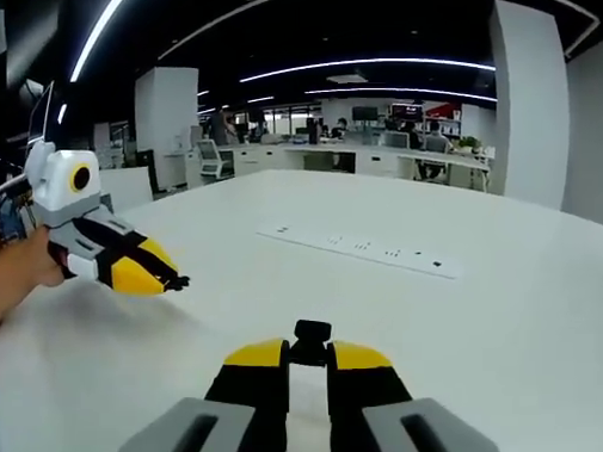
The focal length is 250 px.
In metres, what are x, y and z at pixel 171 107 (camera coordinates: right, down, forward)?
(-2.306, -2.113, 3.711)

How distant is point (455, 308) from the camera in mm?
200

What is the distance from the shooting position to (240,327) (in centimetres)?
19.9

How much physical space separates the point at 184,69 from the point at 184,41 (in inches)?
36.86

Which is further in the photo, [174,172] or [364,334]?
[174,172]

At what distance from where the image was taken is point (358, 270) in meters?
0.279

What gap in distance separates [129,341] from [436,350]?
26.1 cm

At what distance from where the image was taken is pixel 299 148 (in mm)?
2638

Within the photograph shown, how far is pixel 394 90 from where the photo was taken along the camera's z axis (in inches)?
176.41

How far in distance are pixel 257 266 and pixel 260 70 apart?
548.5 centimetres

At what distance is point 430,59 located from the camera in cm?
316.4

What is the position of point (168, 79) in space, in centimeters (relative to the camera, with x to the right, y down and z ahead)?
(-236.2, -263.6, 350.1)

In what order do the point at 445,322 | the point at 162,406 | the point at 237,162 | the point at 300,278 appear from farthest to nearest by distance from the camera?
the point at 237,162 → the point at 300,278 → the point at 445,322 → the point at 162,406

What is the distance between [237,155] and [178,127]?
75.84 inches

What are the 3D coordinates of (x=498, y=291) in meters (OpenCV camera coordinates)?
(0.217, 0.070, 0.210)

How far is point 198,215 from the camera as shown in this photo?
49.8 centimetres

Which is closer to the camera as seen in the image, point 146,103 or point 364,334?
point 364,334

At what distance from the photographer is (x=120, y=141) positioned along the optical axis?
4.239 metres

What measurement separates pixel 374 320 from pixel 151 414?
192 millimetres

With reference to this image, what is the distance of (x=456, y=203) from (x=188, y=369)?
2.031ft

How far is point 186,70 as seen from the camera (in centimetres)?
370.9

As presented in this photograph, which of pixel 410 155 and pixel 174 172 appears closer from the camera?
pixel 410 155

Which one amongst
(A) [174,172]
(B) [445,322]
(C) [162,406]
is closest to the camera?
(C) [162,406]
